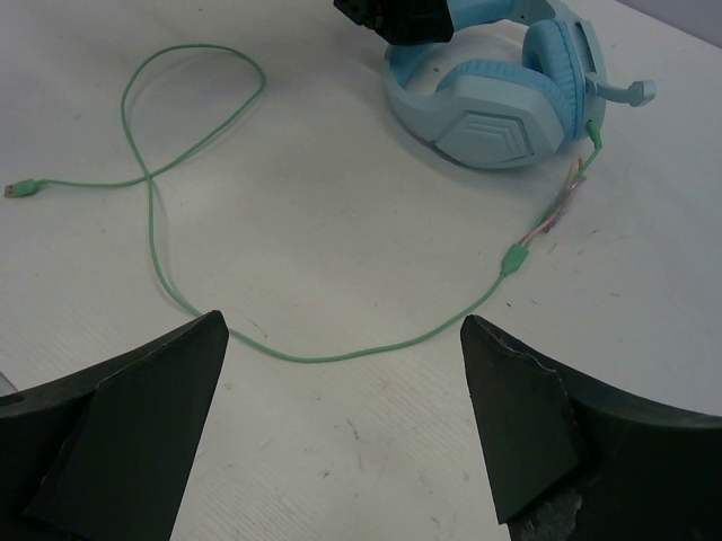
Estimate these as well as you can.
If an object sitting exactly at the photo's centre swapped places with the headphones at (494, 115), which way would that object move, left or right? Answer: right
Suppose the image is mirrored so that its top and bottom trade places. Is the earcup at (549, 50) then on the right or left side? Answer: right
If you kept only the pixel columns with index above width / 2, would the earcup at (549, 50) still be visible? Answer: yes
